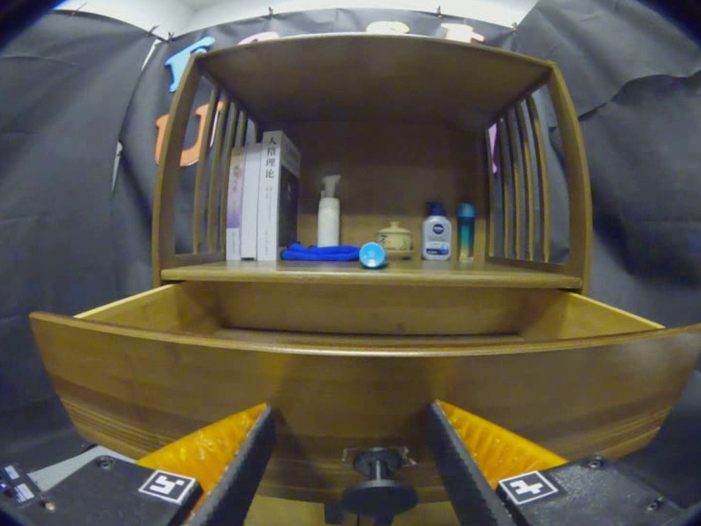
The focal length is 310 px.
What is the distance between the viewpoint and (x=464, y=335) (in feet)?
1.413

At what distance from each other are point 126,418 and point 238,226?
0.425 metres

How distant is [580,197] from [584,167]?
48 millimetres

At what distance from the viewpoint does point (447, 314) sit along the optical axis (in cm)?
42.2

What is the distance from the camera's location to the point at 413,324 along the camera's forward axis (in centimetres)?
42.8

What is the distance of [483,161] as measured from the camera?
0.629 m

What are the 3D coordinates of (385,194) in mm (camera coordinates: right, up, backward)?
(75, 172, -656)

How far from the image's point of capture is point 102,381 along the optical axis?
139 mm

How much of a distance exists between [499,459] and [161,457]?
122mm

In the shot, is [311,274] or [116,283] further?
[116,283]

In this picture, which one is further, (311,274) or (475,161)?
(475,161)

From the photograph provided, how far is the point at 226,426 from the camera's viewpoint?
0.108m

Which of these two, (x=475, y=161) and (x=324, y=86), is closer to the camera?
(x=324, y=86)

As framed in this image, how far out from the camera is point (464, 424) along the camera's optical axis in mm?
109

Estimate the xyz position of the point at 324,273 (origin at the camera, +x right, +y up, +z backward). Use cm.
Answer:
(-2.7, -1.2, -32.0)

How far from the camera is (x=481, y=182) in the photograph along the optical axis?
0.640 m

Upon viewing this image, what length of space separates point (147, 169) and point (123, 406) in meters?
1.099

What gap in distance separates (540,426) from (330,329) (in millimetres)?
337

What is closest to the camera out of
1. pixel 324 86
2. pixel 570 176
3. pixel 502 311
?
pixel 570 176

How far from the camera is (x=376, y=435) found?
0.442 feet

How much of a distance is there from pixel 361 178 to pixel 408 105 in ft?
0.701

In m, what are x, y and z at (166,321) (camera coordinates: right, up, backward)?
(-0.211, -0.071, -0.301)

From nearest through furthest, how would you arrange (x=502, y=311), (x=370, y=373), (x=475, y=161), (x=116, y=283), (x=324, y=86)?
(x=370, y=373) → (x=502, y=311) → (x=324, y=86) → (x=475, y=161) → (x=116, y=283)
